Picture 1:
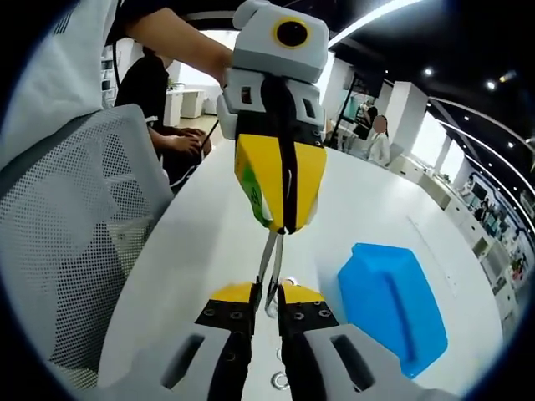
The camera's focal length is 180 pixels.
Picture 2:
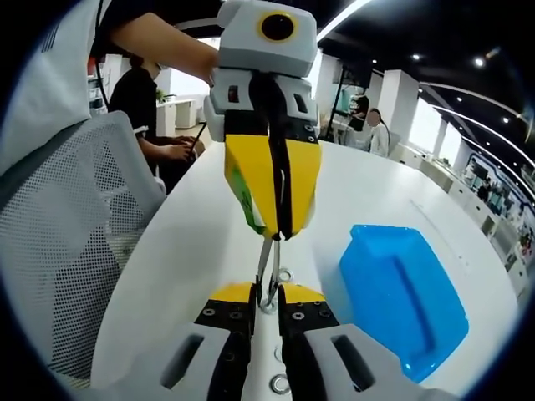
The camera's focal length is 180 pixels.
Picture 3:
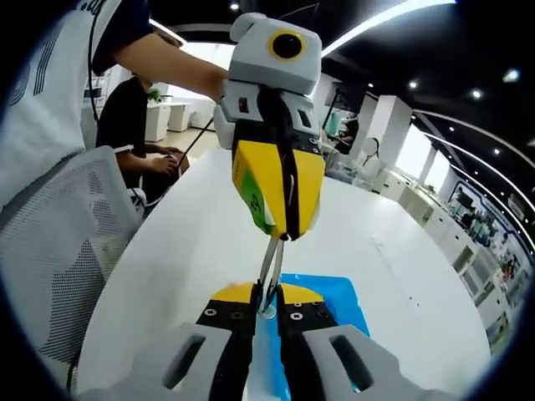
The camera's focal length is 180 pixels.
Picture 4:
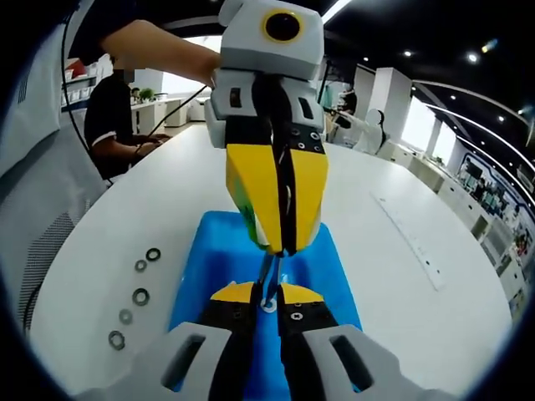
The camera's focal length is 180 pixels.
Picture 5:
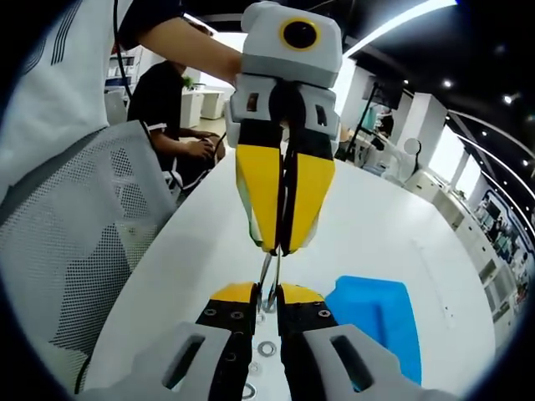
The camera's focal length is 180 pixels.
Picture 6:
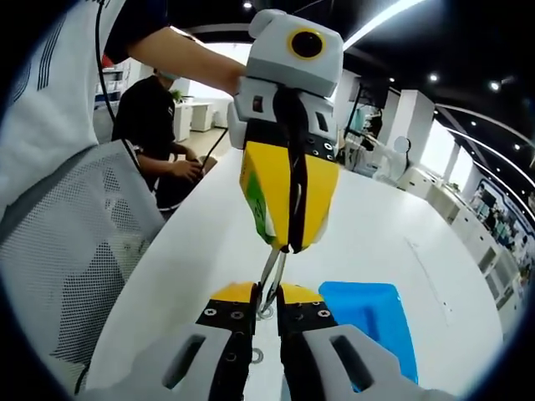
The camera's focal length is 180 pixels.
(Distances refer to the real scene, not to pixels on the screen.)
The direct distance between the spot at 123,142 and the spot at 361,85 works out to 2091 millimeters.
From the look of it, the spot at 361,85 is 1388 millimeters from the camera.
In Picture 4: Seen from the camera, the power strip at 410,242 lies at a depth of 254 millimeters.
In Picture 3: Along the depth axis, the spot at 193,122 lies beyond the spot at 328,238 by 3489 millimeters.
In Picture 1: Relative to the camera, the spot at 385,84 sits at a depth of 2900 millimeters.
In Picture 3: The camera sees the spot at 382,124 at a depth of 3136 millimeters.
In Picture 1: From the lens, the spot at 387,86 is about 2914 millimeters away.
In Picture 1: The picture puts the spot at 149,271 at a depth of 146 millimeters.
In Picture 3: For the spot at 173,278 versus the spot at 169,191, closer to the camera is the spot at 173,278.
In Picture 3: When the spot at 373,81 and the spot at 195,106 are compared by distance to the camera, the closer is the spot at 373,81.
